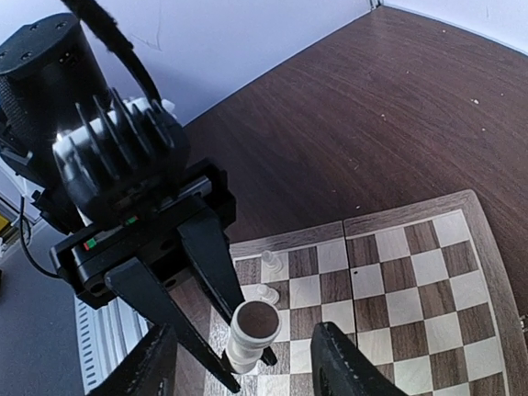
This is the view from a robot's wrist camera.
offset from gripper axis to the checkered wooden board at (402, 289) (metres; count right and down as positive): [0.139, 0.097]
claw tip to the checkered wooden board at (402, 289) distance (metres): 0.201
